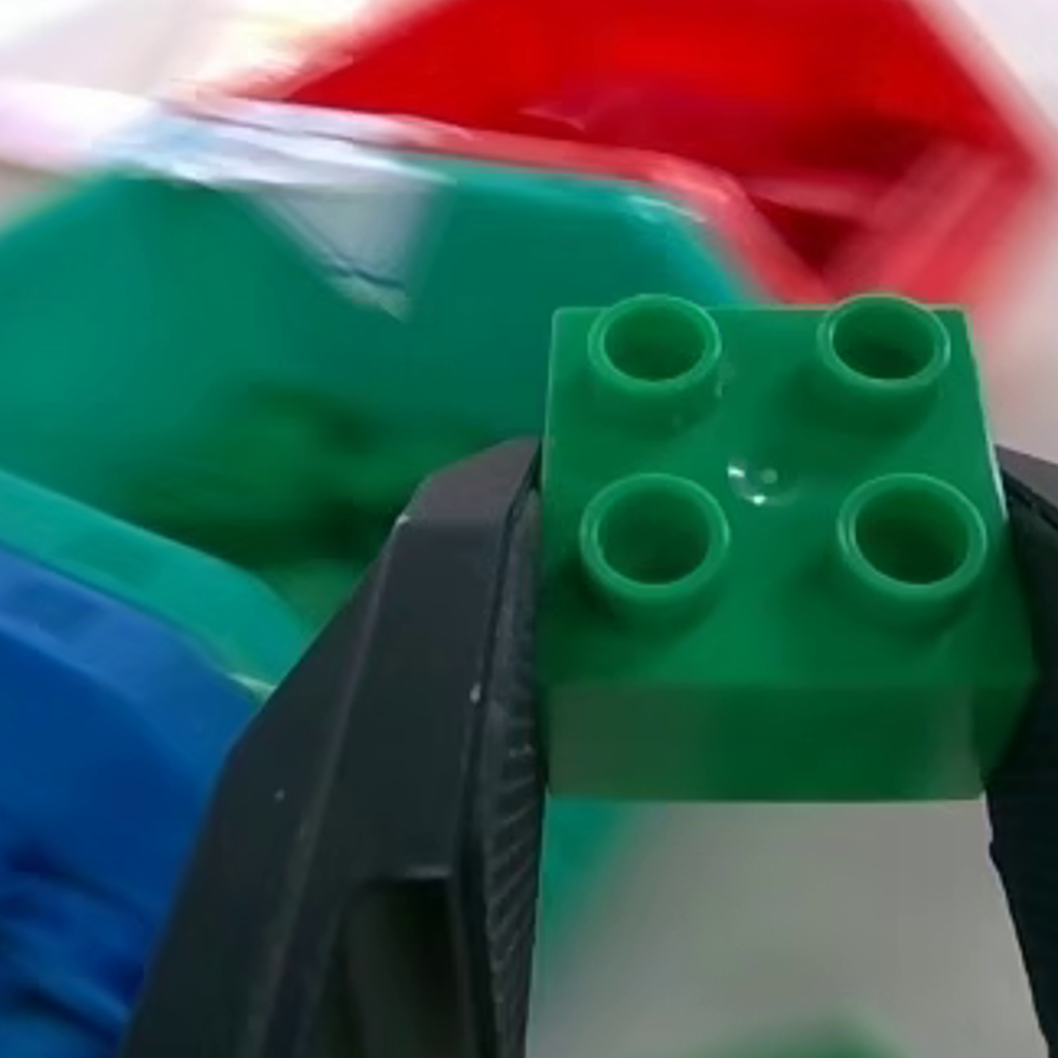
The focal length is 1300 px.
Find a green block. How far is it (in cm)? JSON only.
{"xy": [778, 615], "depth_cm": 8.1}
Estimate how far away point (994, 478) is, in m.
0.086
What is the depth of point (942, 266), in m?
0.299
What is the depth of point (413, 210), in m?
0.276
